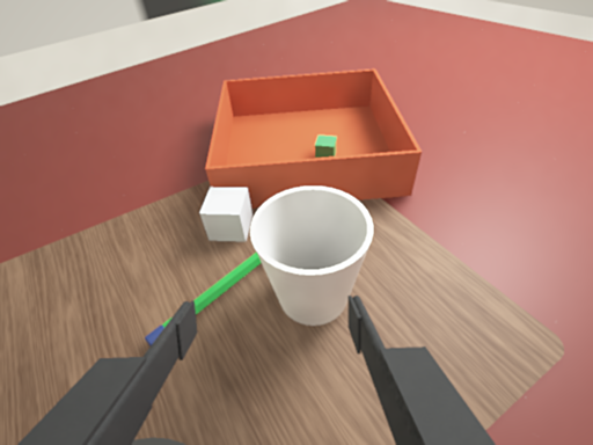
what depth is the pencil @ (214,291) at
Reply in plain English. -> In this image, the depth of the pencil @ (214,291) is roughly 10.4 inches.
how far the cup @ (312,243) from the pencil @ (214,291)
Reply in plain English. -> The pencil @ (214,291) lies at a distance from the cup @ (312,243) of about 3.3 inches.
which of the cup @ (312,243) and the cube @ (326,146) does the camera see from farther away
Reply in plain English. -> Between the cube @ (326,146) and the cup @ (312,243), the one that lies farther from the camera is the cube.
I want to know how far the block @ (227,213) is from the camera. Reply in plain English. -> In this image, the depth of the block @ (227,213) is roughly 11.4 inches.
